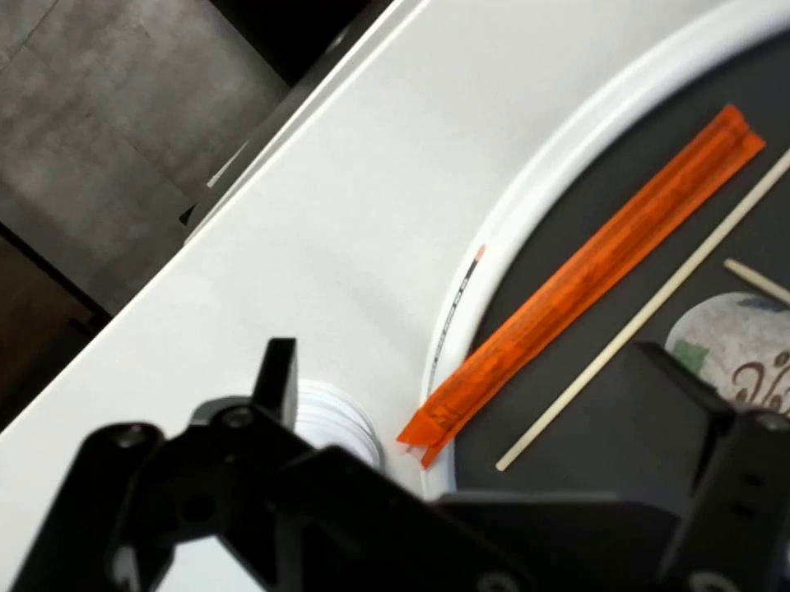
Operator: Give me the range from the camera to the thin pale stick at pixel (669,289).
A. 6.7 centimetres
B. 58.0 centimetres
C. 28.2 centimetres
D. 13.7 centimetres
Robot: C. 28.2 centimetres
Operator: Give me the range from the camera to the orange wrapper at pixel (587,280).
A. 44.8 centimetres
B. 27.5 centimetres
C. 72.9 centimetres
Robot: B. 27.5 centimetres
